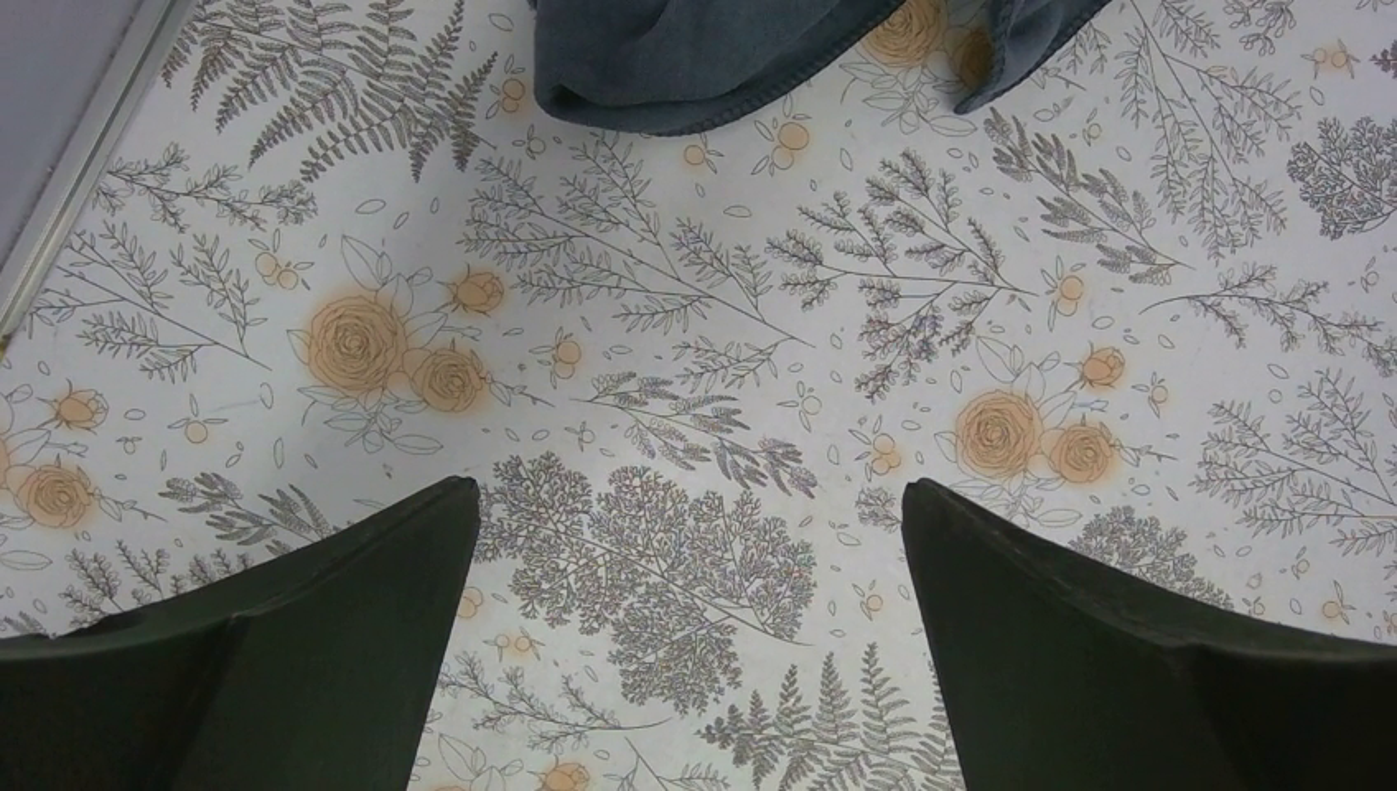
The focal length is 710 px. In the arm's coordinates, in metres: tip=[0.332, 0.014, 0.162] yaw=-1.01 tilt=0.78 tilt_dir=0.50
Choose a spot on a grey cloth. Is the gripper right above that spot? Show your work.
Grey cloth: pixel (661, 66)
Going straight down, the gripper lands at: (673, 415)
Error right in the image ≈ -0.005 m
Error up in the image ≈ 0.135 m
Image right, in the arm's axes = (cos(yaw), sin(yaw)) = (cos(-1.01), sin(-1.01)) = (0.532, -0.847)
Image up, in the arm's axes = (-sin(yaw), cos(yaw)) = (0.847, 0.532)
Move = error right × image right + error up × image up = -0.005 × (0.532, -0.847) + 0.135 × (0.847, 0.532) = (0.112, 0.076) m
Target = tip + move = (0.332, 0.014) + (0.112, 0.076) = (0.444, 0.090) m
Length of the move = √(0.112² + 0.076²) = 0.135 m
Lined up (within 0.02 m)? 0.135 ≥ 0.02, so no
